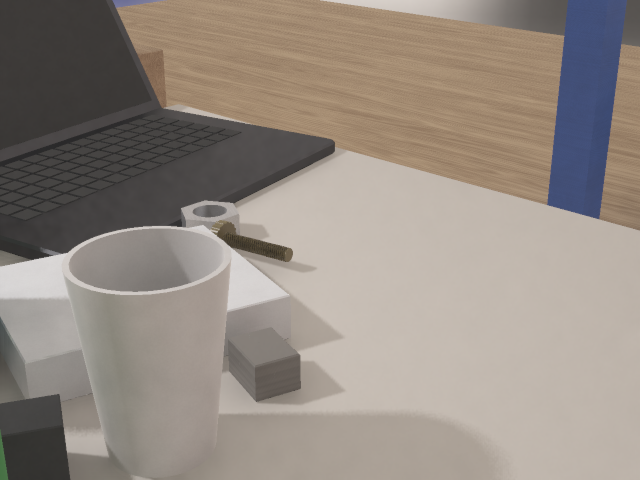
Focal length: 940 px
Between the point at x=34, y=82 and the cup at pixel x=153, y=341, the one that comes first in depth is the cup at pixel x=153, y=341.
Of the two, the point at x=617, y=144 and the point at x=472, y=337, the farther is the point at x=617, y=144.
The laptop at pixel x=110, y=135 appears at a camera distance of 0.877 m.
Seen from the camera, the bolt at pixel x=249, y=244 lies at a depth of 0.637 m.
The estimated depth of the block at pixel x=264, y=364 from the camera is 0.478 m.
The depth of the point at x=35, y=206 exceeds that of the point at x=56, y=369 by 0.230 m.
